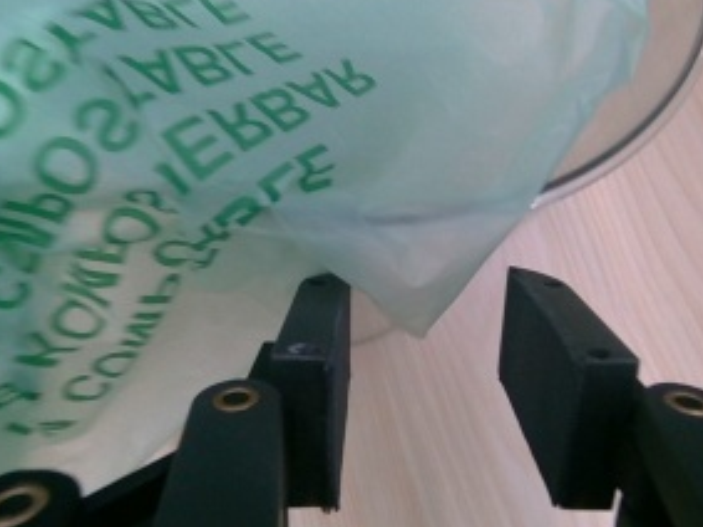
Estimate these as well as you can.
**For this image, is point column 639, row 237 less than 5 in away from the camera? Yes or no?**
no

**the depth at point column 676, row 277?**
263 mm

